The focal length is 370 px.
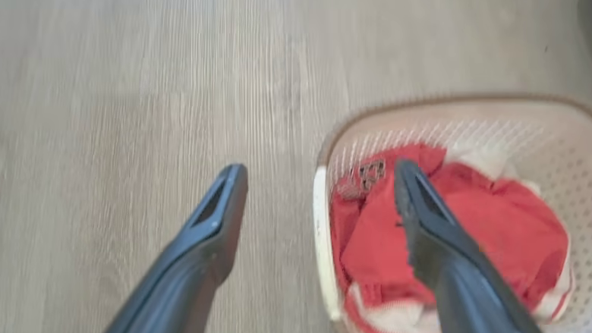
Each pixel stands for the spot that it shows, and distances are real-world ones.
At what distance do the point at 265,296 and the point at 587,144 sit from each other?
38.5 cm

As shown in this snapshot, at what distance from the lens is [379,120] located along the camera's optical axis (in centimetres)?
35.8

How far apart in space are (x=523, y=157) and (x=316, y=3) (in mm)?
381

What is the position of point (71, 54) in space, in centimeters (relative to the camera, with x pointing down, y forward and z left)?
(-16.9, 56.6, 33.4)

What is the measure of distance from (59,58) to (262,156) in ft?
1.135

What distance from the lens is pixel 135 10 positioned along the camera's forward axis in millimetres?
583

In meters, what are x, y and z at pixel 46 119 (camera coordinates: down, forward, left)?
(-0.066, 0.536, 0.343)

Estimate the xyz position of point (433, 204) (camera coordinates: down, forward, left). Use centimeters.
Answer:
(0.9, 9.2, -3.4)

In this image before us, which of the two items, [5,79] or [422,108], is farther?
[5,79]

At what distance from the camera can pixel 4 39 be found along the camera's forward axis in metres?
0.579

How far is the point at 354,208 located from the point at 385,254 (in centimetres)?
6.1

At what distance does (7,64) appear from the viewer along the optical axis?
1.860 feet

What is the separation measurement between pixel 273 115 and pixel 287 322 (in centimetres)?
26.1

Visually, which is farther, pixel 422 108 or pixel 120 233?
pixel 120 233

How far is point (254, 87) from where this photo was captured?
21.10 inches

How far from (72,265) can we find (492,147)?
20.08 inches

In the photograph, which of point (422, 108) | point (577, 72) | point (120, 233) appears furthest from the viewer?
point (577, 72)

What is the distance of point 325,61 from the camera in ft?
1.785

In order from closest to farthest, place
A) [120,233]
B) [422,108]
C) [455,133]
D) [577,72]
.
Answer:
[422,108]
[455,133]
[120,233]
[577,72]

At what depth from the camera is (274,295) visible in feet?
1.478

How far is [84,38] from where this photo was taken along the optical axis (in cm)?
57.3

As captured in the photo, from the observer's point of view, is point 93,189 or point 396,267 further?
point 93,189

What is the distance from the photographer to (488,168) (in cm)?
42.3
